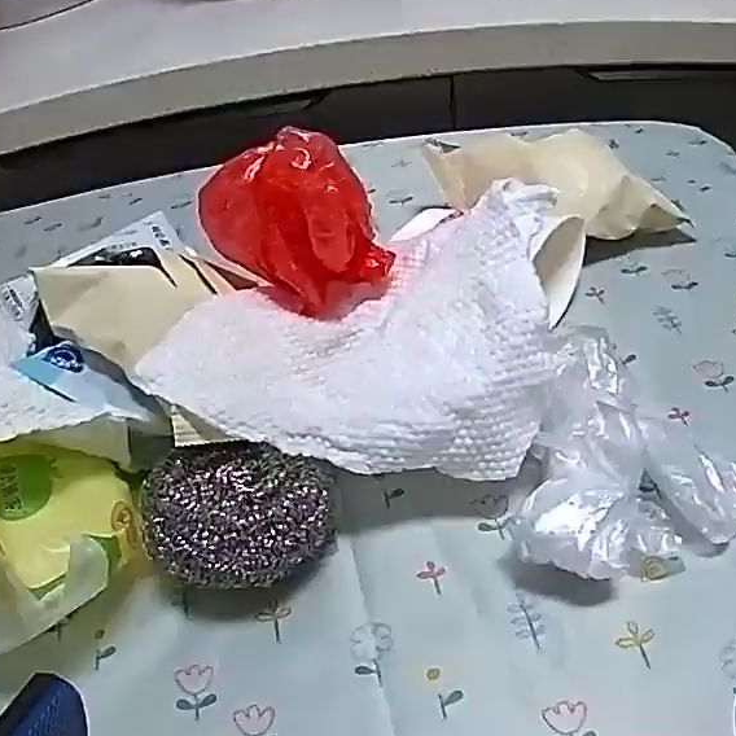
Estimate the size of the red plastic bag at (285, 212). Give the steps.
Actual size ≈ 7.8 cm
Opposite edges: (248, 149), (338, 301)
Size in pixels = √((338 − 248)² + (301 − 149)²) = 177 px
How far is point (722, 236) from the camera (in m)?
0.447
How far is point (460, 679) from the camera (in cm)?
27.2
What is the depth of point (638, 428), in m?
0.293
